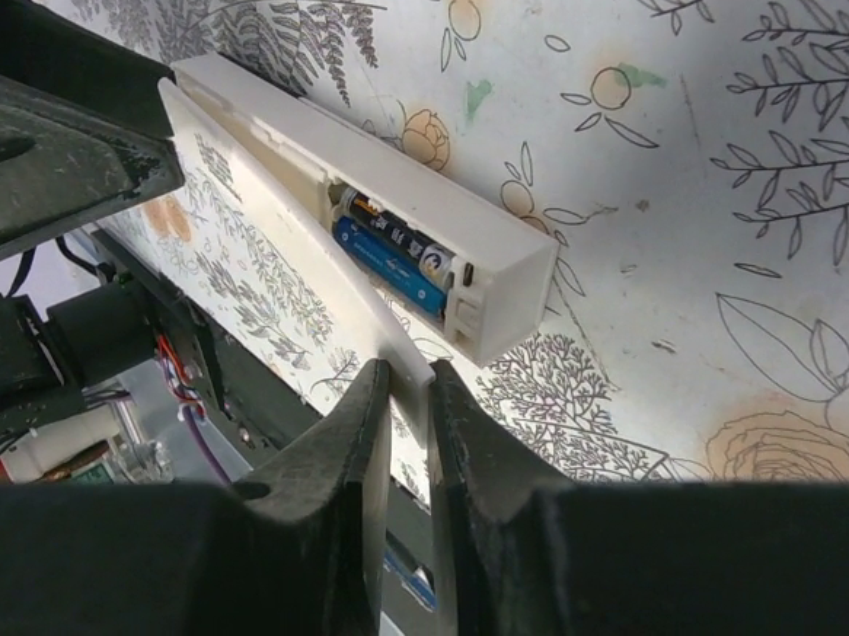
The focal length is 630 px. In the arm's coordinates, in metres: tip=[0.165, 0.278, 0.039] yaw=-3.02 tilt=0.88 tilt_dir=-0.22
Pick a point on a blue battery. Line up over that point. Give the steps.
Blue battery: at (379, 258)
Spot straight below the gripper: (508, 313)
Error right in the picture: about -0.021 m
Error up in the picture: about 0.019 m
Picture right, in the arm's axes = (cos(yaw), sin(yaw)) = (cos(-3.02), sin(-3.02)) = (-0.993, -0.121)
Picture up, in the arm's axes = (-sin(yaw), cos(yaw)) = (0.121, -0.993)
Move = error right * picture right + error up * picture up = -0.021 * (-0.993, -0.121) + 0.019 * (0.121, -0.993) = (0.023, -0.016) m
New position = tip + move = (0.165, 0.278) + (0.023, -0.016) = (0.188, 0.262) m
Length of the move = sqrt(0.023^2 + (-0.016)^2) = 0.028 m
Lined up already (within 0.02 m)? 0.028 >= 0.02, so no
